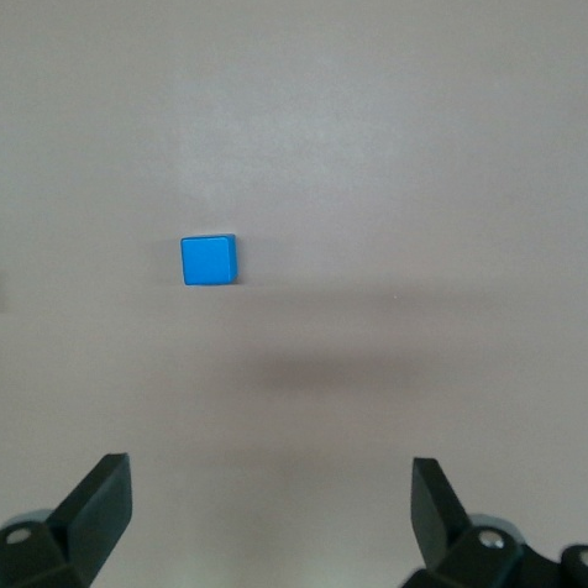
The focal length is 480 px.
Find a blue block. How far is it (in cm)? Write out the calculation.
Position in the image: (209, 255)
Endpoints: (183, 262), (236, 258)
Span in the image = √((236 - 183)² + (262 - 258)²) = 53 px
Actual span ≈ 5.6 cm
Depth = focal length · actual span / span in the image = 480 · 5.6 / 53 = 50.7 cm
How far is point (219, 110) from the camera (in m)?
0.517
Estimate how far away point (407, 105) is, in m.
0.513
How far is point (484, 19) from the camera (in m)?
0.496
